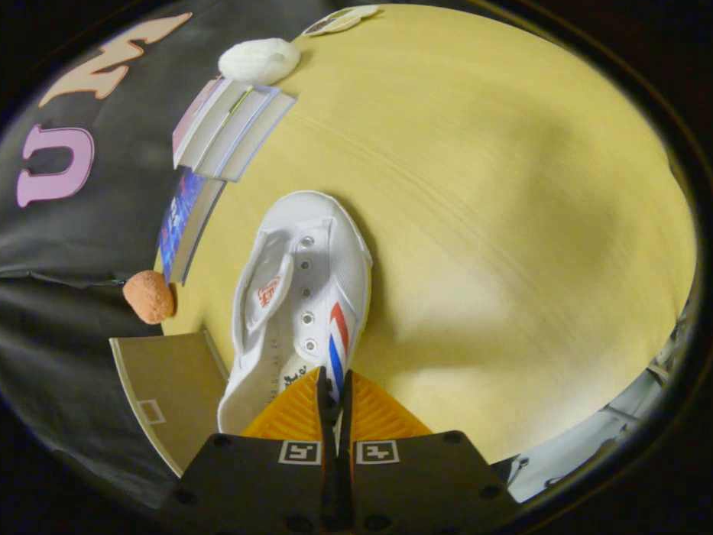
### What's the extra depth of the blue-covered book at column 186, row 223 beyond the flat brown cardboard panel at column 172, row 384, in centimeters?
12.0

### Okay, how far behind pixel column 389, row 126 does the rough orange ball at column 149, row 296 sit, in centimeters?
21.2

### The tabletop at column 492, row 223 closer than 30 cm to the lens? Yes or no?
yes

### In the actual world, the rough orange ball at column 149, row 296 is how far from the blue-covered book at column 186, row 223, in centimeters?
23.9

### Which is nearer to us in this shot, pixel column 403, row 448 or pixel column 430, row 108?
pixel column 403, row 448

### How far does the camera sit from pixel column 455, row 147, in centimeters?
16.5

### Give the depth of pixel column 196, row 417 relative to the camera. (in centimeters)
21.9

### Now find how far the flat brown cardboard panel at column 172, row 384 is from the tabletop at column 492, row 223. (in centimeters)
40.3

